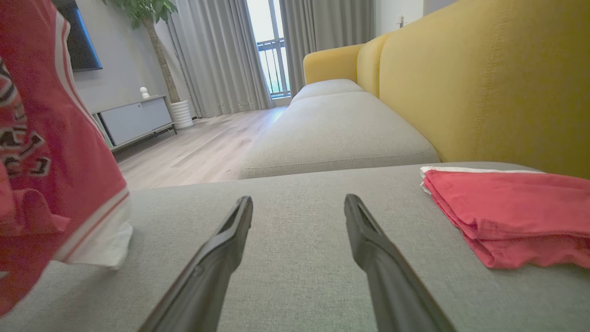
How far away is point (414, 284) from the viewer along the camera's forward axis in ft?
0.203

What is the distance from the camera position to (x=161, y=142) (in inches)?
104.46

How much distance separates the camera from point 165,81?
10.148 feet

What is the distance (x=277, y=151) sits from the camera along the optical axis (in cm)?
64.7

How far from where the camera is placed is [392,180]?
0.363 metres

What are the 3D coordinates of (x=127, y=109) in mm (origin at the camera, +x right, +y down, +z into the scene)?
(-1681, -749, 2233)

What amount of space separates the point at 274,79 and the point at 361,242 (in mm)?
3996

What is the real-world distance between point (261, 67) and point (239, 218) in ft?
12.704

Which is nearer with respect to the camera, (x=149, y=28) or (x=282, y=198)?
(x=282, y=198)

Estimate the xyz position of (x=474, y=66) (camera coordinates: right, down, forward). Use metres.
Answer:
(0.365, -0.240, 0.447)

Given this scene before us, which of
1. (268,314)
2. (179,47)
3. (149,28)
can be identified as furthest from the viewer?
(179,47)

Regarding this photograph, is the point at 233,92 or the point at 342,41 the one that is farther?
the point at 233,92

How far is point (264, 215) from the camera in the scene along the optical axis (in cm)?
31.2

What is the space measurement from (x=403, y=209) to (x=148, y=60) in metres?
3.785

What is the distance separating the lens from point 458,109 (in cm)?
50.8

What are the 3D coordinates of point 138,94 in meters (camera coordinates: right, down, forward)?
(-1.953, -1.118, 2.772)

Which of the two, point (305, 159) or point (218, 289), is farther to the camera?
point (305, 159)

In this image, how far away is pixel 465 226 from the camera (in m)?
0.233

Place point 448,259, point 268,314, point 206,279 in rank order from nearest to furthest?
1. point 206,279
2. point 268,314
3. point 448,259

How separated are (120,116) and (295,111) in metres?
2.009

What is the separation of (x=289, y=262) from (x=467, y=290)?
0.515 ft

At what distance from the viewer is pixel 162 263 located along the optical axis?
10.19 inches

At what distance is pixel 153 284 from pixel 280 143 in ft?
1.699
